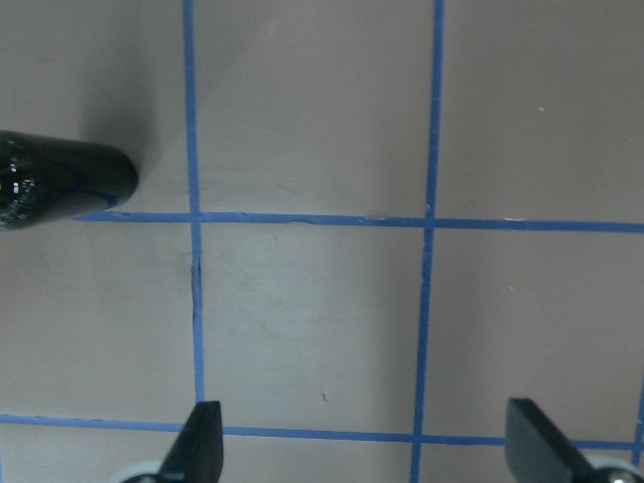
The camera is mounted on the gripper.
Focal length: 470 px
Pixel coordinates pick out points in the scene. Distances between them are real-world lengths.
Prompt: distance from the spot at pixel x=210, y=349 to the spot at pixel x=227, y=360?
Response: approximately 0.022 m

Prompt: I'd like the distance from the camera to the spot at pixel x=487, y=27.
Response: approximately 0.443 m

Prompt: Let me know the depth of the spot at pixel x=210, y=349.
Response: approximately 0.506 m

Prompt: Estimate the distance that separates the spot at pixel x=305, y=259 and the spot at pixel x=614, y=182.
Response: approximately 0.319 m

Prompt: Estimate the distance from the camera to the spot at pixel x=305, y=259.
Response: approximately 0.486 m

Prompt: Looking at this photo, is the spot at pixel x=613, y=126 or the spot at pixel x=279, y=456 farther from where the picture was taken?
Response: the spot at pixel x=279, y=456

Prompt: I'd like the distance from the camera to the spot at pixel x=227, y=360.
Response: approximately 0.508 m

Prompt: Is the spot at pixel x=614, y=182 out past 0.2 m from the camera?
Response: yep

